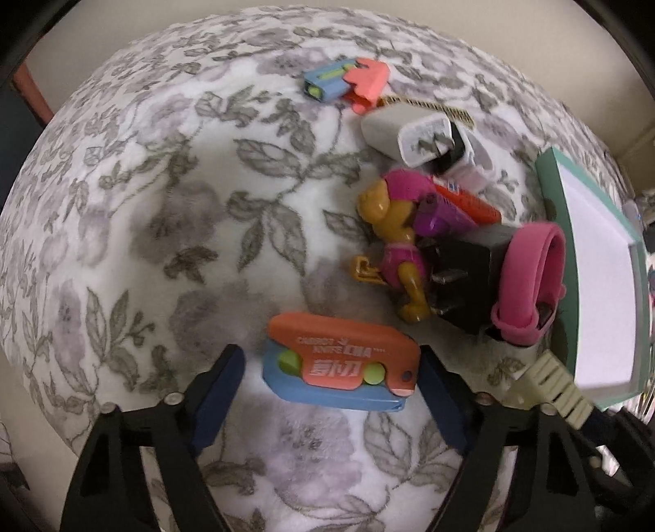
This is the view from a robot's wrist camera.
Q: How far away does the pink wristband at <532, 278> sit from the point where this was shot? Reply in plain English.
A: I'd estimate 0.065 metres.
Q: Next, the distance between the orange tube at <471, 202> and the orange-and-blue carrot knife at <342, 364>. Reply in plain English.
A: Straight line: 0.115 metres.
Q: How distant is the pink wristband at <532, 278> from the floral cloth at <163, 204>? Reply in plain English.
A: Roughly 0.200 metres.
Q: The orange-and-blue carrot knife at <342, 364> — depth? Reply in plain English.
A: Its depth is about 0.103 metres.
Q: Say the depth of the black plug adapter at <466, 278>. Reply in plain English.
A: I'd estimate 0.085 metres.
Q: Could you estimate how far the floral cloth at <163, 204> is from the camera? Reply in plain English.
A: 0.137 metres, roughly.
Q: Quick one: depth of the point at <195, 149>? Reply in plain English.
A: The camera is 0.148 metres from the point at <195, 149>.
